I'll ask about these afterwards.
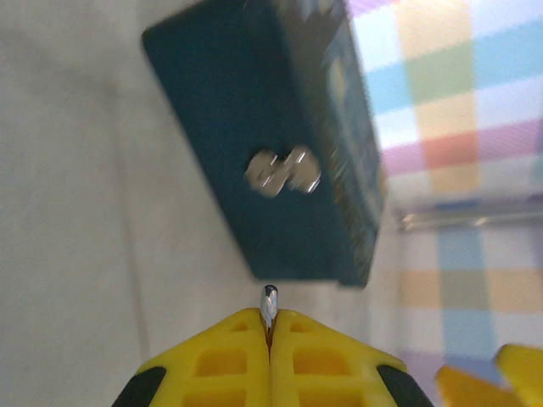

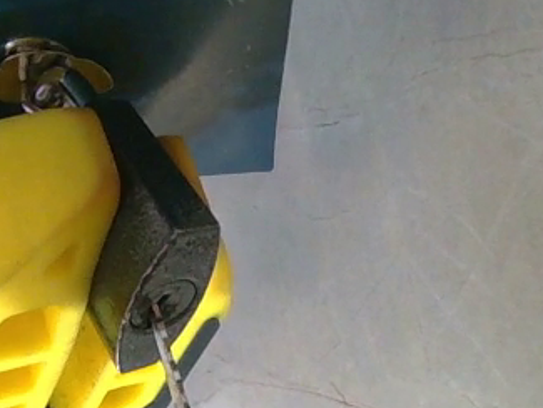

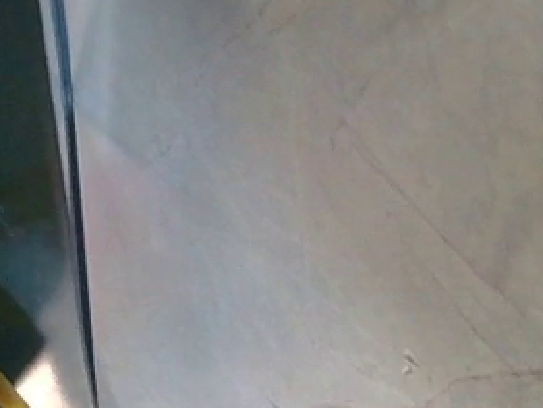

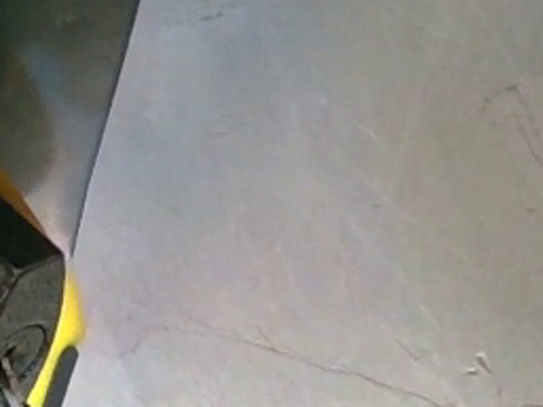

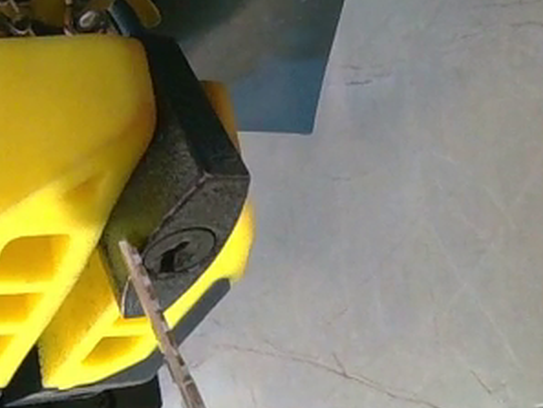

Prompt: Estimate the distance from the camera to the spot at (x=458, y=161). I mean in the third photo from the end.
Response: 5.2 inches

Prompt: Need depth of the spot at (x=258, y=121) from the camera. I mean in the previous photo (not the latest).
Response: 7.4 inches

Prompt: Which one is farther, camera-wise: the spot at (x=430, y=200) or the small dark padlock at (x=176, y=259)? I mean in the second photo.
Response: the spot at (x=430, y=200)

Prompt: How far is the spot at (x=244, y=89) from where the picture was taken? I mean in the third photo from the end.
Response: 6.9 inches

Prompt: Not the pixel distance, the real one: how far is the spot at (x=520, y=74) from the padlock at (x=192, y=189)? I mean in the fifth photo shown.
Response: 3.8 inches

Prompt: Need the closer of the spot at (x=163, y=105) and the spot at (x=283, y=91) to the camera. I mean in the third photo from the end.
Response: the spot at (x=283, y=91)

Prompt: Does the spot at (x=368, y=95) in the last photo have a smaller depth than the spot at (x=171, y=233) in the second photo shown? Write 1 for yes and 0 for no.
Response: 0

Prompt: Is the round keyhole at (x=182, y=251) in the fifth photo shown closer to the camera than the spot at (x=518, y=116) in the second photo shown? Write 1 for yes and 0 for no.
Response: 1

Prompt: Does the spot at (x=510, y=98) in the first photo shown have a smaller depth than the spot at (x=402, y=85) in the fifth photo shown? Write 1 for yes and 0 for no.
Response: 0

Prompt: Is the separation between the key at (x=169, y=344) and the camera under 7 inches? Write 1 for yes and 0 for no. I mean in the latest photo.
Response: 1

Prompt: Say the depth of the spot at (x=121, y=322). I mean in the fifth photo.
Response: 4.5 inches

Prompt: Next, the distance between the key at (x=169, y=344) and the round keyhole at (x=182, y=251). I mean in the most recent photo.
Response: 0.5 inches

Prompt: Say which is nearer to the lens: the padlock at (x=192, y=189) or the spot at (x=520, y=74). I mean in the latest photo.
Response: the padlock at (x=192, y=189)

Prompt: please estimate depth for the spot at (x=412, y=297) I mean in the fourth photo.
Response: 6.4 inches

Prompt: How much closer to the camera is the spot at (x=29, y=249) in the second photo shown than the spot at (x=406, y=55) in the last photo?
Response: 4.1 inches

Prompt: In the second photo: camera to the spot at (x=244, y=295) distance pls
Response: 9.0 inches

